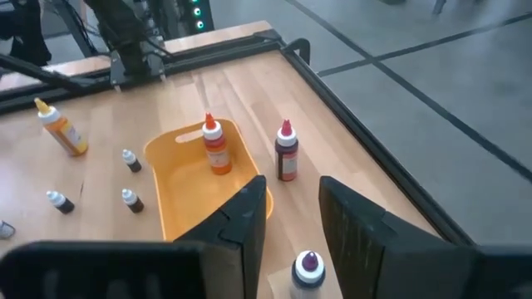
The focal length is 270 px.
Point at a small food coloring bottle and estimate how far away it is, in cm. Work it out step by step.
Pixel: (214, 140)
Edges: (206, 146), (225, 141)
Apparent span = √((225 - 206)² + (146 - 141)²) = 20 px
True span ≈ 3.0 cm
Depth = focal length · true span / apparent span = 270 · 3.0 / 20 = 40.5 cm
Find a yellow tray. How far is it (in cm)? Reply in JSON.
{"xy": [194, 191], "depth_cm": 43.4}
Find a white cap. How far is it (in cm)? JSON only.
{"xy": [56, 198], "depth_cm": 40.0}
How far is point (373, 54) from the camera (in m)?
2.315
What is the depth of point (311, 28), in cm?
274.4
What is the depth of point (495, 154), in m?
1.491
